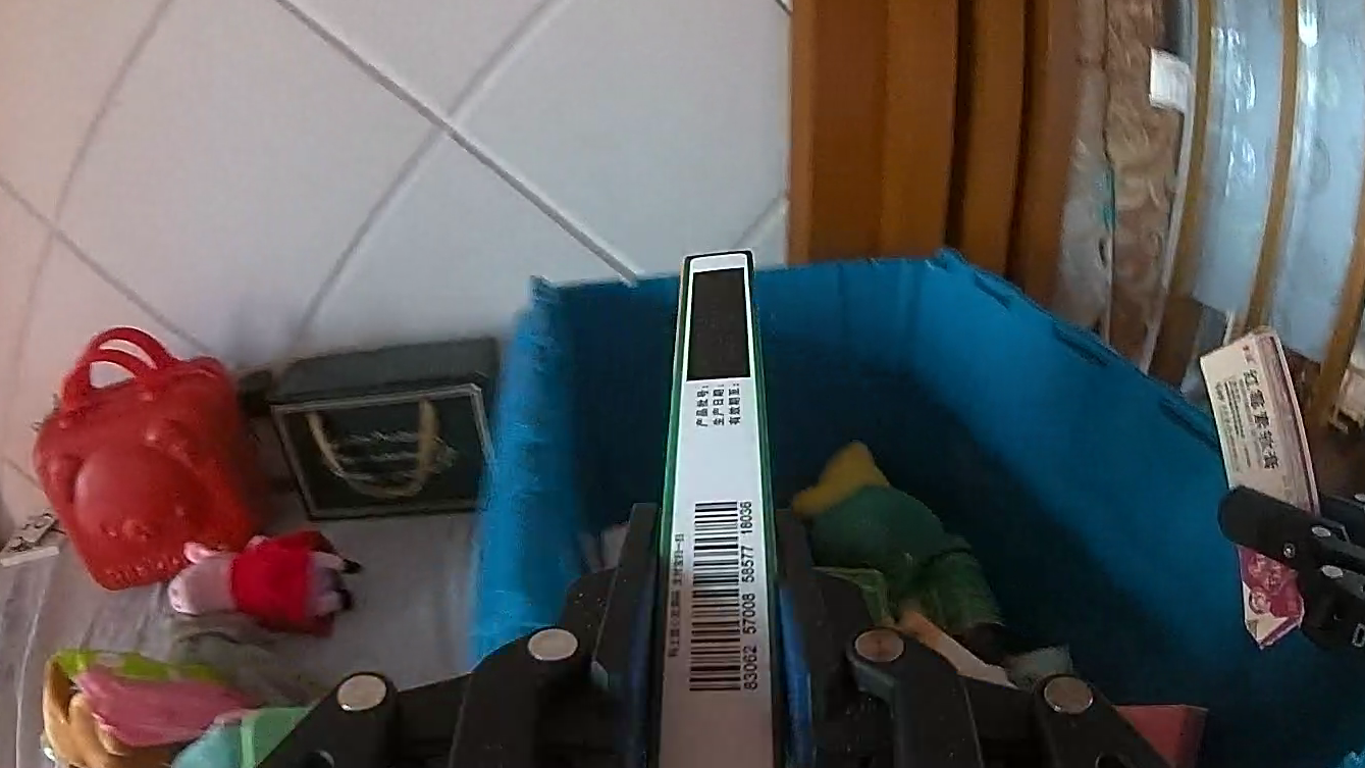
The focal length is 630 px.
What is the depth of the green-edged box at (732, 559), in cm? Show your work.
Actual size ≈ 2.0 cm
Opposite edges: (657, 557), (777, 561)
Size in pixels = √((777 − 657)² + (561 − 557)²) = 120 px
Depth = focal length × actual size ÷ size in pixels = 630 × 2.0 ÷ 120 = 10.5 cm
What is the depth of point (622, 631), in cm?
7.9
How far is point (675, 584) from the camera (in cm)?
9.6
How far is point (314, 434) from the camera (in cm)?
58.6
